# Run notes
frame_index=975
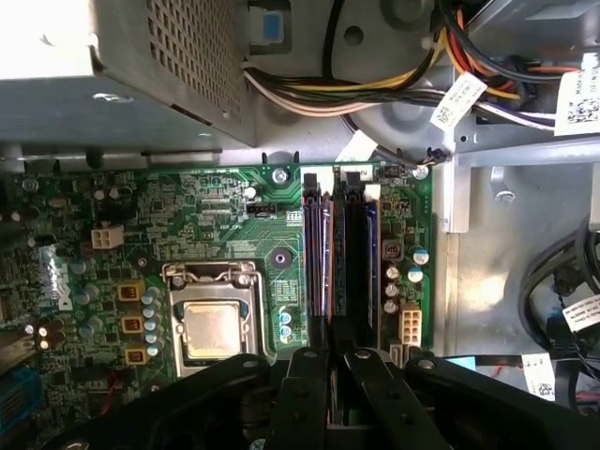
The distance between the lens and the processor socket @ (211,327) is 200 millimeters.
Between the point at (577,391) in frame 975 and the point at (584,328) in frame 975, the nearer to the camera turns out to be the point at (584,328) in frame 975.
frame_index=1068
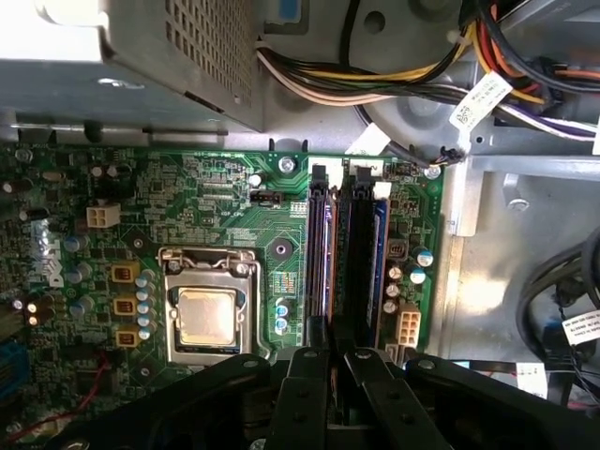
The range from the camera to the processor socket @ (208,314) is 196 millimeters.
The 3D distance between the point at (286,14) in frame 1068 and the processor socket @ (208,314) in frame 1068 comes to 156 millimeters.
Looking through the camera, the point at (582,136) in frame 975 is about 93 millimeters away.
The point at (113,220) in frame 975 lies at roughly 196 millimeters from the camera.
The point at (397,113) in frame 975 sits 196 millimeters from the camera.
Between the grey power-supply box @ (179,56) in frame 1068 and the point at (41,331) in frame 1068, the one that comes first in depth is the grey power-supply box @ (179,56) in frame 1068.
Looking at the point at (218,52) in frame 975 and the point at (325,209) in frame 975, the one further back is the point at (325,209) in frame 975.
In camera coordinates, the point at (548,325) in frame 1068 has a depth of 214 millimeters.
